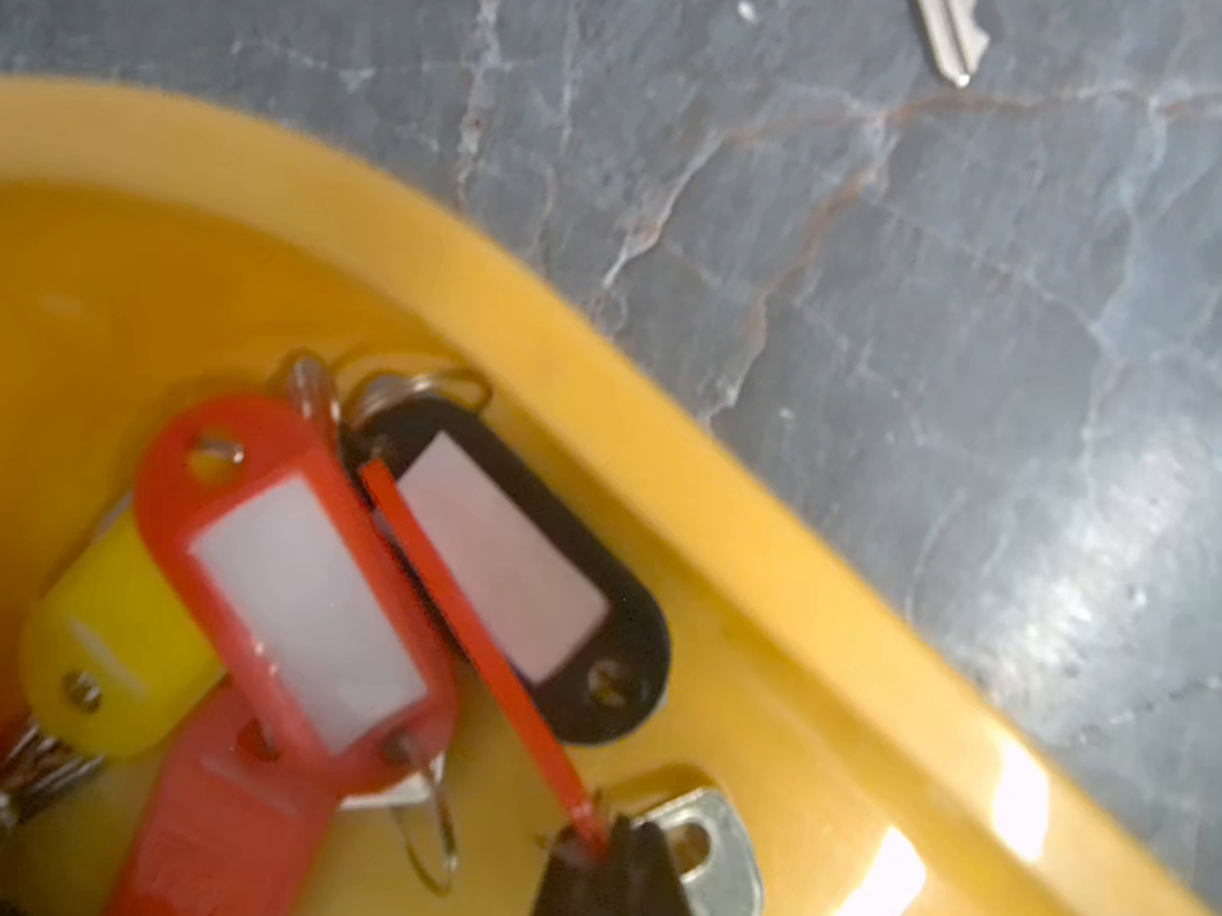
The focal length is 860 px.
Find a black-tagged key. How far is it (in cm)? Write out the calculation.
Location: (567, 608)
Edges: (407, 400), (644, 719)
Apparent span = √((644 − 407)² + (719 − 400)²) = 397 px
Real span ≈ 4.6 cm
Depth = focal length × real span / apparent span = 860 × 4.6 / 397 = 10.0 cm
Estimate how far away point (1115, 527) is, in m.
0.113
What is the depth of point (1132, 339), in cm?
11.2
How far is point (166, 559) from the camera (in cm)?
9.4
